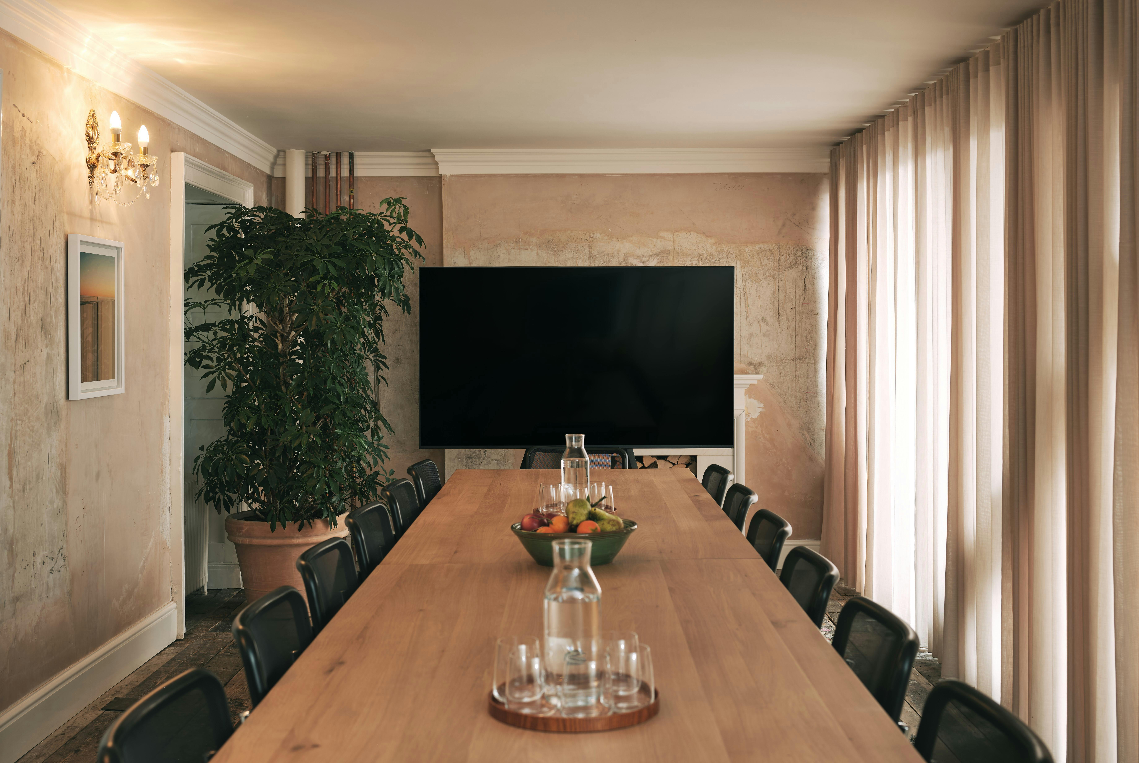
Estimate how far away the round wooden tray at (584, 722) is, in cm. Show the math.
Edges: (489, 713), (658, 712)
Actual span ≈ 26.3 cm
Span in the image = √((658 − 489)² + (713 − 712)²) = 169 px
Focal length ≈ 850 px
Depth = focal length × actual span / span in the image = 850 × 26.3 / 169 = 132.3 cm
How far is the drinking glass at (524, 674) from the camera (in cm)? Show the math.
Edges: (524, 636), (524, 710)
Actual span ≈ 12.3 cm
Span in the image = 710 − 636 = 74 px
Depth = focal length × actual span / span in the image = 850 × 12.3 / 74 = 141.3 cm
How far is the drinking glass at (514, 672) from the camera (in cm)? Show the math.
Edges: (517, 636), (517, 708)
Actual span ≈ 11.9 cm
Span in the image = 708 − 636 = 72 px
Depth = focal length × actual span / span in the image = 850 × 11.9 / 72 = 140.5 cm
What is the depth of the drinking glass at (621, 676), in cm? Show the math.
Edges: (621, 632), (621, 712)
Actual span ≈ 13.3 cm
Span in the image = 712 − 632 = 80 px
Depth = focal length × actual span / span in the image = 850 × 13.3 / 80 = 141.3 cm
